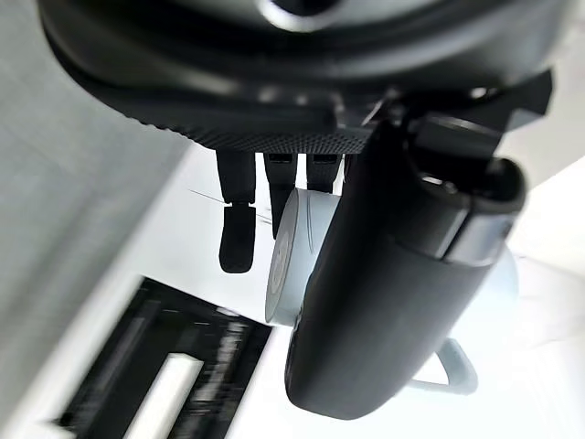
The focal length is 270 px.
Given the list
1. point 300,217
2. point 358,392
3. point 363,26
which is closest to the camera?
point 363,26

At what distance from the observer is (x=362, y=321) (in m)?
0.050

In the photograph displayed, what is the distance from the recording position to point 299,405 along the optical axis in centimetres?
7.0

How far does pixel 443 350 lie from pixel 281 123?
0.382 ft

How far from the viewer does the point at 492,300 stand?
12.4 centimetres

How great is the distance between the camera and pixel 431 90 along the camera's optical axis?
42 mm

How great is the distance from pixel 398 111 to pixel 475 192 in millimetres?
18

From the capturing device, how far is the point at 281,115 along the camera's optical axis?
0.160 feet

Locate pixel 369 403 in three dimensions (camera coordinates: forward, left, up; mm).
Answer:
(63, -15, -40)

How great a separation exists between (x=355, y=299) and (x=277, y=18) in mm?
44

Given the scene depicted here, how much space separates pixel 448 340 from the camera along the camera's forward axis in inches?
4.60

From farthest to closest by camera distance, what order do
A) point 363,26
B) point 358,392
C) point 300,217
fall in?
point 300,217 → point 358,392 → point 363,26

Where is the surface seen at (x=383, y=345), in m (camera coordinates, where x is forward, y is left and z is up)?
(0.051, -0.015, -0.021)

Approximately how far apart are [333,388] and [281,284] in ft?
0.174

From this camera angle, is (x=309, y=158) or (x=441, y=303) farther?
(x=309, y=158)

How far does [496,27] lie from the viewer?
35mm

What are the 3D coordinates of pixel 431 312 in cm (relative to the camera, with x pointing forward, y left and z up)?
(4.7, -2.2, -1.4)

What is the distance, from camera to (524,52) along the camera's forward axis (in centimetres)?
3.9

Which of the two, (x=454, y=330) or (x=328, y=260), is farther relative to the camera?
(x=454, y=330)

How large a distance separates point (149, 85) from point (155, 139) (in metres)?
1.168

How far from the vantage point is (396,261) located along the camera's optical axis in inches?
1.71

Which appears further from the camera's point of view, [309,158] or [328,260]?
[309,158]
